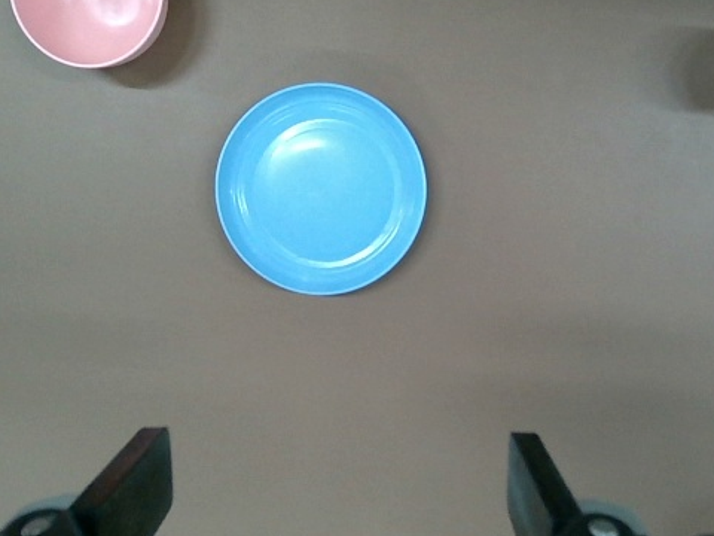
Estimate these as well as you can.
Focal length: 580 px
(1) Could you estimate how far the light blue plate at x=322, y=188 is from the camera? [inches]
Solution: 22.0
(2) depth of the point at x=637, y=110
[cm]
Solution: 53.5
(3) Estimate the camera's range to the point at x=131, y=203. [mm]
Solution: 578
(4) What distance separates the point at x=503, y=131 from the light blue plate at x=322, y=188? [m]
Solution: 0.184
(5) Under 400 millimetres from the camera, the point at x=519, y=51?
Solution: No
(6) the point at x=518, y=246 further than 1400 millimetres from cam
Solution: No
